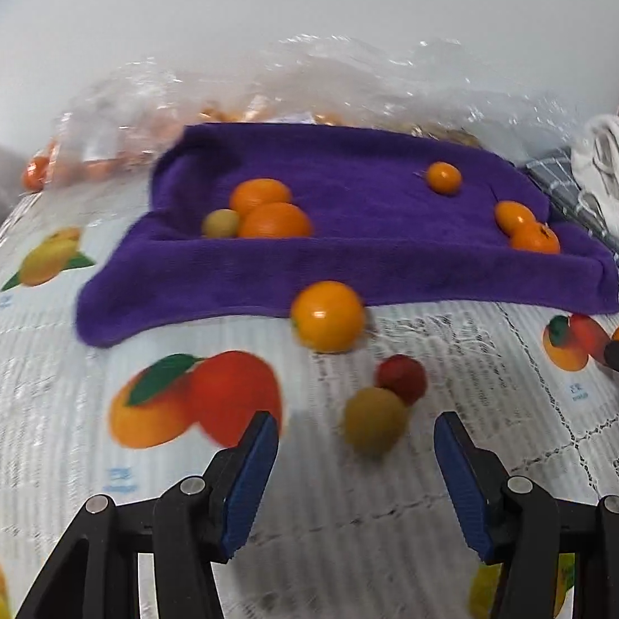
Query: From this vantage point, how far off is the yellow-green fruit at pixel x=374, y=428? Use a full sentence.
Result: The range from the camera to the yellow-green fruit at pixel x=374, y=428 is 0.126 m.
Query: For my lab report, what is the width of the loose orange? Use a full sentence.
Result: The breadth of the loose orange is about 0.035 m.
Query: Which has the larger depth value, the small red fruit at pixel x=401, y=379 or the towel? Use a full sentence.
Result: In terms of distance to the camera, between the small red fruit at pixel x=401, y=379 and the towel the larger belongs to the towel.
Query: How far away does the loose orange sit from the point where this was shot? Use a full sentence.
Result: In this image, the depth of the loose orange is roughly 0.151 m.
